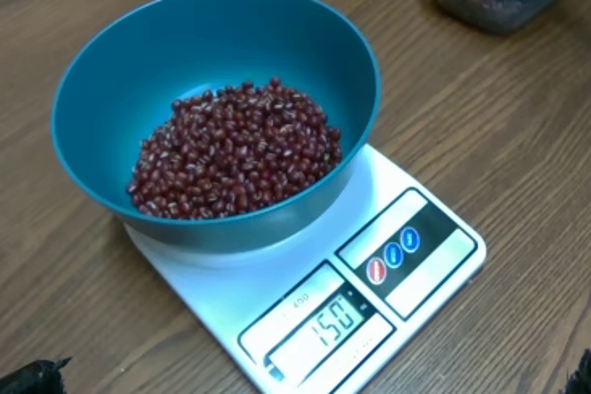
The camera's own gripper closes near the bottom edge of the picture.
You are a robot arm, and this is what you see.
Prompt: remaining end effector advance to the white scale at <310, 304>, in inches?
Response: 6.5 in

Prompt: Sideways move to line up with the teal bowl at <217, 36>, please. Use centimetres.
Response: left 6.9 cm

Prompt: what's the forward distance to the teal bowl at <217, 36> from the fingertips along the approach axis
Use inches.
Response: 10.9 in

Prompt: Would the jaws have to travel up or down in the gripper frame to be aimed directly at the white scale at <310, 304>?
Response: down

